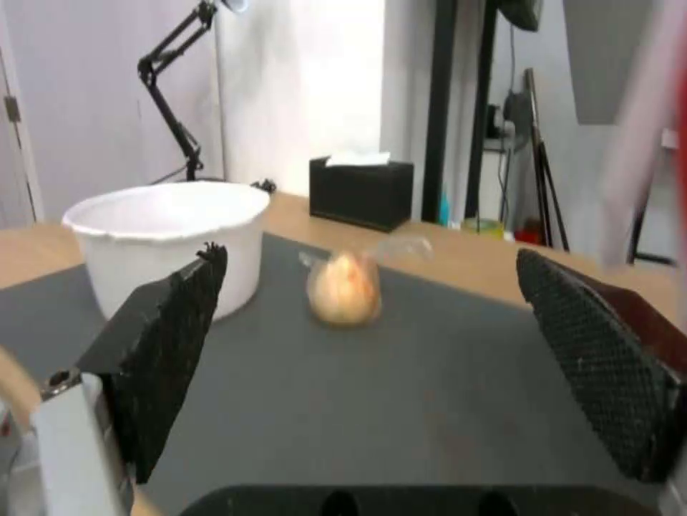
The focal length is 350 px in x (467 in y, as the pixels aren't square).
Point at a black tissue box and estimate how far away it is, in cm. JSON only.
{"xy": [371, 196], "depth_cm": 71.9}
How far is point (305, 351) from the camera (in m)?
0.383
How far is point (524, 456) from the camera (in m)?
0.278
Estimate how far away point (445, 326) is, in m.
0.426
